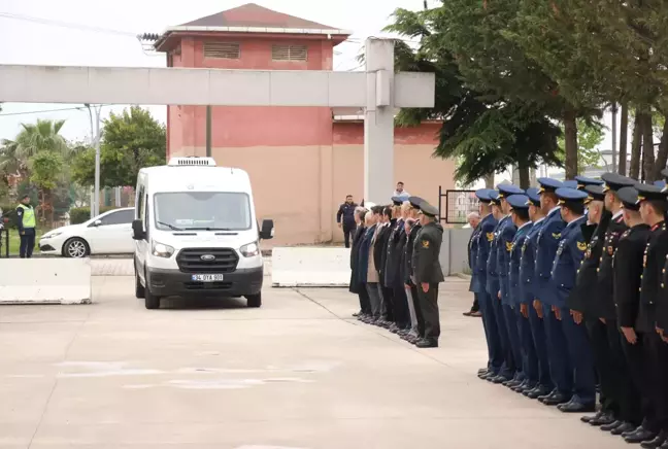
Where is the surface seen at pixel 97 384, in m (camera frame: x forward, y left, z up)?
(12.84, 2.30, -1.56)

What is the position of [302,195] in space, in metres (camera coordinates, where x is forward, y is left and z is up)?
(47.94, 1.14, 1.07)

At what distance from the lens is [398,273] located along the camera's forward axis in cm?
1800

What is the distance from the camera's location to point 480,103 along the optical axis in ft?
115

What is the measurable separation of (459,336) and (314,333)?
6.54ft

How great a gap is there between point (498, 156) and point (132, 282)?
1032 cm

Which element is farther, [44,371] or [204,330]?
[204,330]

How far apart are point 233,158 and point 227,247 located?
26.4 m

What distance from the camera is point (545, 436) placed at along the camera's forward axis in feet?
32.1

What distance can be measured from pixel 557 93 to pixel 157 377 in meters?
16.2

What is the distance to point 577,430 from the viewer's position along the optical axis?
10.1 meters

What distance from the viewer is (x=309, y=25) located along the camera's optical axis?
166ft

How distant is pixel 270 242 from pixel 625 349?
37515mm

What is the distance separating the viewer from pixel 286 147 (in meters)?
48.2

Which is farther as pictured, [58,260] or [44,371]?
[58,260]

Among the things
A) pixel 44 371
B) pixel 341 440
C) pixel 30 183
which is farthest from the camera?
pixel 30 183

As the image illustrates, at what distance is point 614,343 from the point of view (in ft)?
33.0

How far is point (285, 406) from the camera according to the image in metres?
11.4

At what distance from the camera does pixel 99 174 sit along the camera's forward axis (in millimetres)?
63969

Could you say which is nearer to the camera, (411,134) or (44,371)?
(44,371)

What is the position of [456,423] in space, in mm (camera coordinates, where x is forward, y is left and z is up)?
(10375, -959, -1567)

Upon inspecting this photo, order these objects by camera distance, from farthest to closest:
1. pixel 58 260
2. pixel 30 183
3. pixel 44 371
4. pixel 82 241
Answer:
pixel 30 183
pixel 82 241
pixel 58 260
pixel 44 371

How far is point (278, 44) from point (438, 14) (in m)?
17.0
